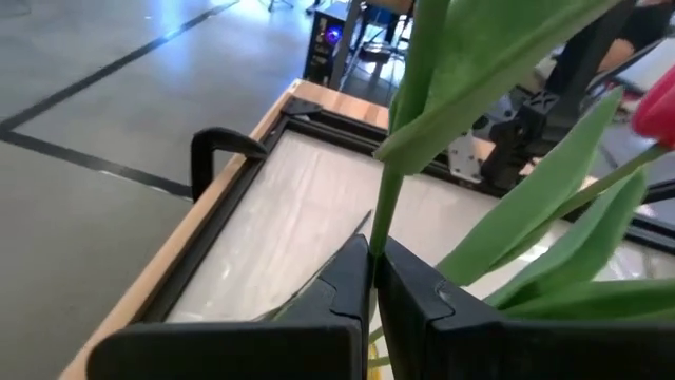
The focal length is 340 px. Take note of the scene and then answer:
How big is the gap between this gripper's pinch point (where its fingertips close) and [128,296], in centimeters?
28.4

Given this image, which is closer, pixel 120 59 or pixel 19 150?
pixel 19 150

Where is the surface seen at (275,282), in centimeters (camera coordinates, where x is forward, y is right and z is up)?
(35.9, -6.8, -9.3)

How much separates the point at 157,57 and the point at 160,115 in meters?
0.68

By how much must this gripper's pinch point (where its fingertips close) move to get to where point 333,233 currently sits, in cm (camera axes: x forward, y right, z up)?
(31.9, -1.9, -3.1)

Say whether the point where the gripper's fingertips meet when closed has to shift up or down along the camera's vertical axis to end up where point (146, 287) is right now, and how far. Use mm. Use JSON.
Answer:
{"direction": "down", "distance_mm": 66}

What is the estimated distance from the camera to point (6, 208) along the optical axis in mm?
1218

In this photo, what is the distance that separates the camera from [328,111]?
0.60 meters

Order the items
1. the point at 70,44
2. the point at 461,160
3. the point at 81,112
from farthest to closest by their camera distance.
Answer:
the point at 70,44 > the point at 81,112 > the point at 461,160

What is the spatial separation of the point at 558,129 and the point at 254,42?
2794 mm

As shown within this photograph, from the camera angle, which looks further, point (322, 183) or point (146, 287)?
point (322, 183)

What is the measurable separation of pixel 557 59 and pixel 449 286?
0.53 m

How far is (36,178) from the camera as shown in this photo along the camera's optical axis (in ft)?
4.38

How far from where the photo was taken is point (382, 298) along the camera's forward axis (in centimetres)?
9.2

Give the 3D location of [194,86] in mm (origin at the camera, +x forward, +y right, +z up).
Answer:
(2124, -914, 671)

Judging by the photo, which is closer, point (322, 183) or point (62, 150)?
point (322, 183)

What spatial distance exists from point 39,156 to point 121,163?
30.4cm

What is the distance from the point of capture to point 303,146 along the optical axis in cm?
54.2

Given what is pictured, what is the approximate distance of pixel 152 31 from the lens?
2.48 metres

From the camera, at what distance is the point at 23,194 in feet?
4.18

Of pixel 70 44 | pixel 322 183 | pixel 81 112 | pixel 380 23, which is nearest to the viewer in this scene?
pixel 322 183

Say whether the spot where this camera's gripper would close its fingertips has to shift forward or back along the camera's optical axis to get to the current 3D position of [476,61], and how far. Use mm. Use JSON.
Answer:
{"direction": "back", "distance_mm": 38}

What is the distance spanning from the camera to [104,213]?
1311 mm

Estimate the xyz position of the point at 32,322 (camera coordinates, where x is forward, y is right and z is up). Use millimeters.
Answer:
(990, -903, -377)

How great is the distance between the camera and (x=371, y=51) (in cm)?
268.4

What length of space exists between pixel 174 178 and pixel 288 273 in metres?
1.36

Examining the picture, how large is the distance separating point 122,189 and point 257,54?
1.67 m
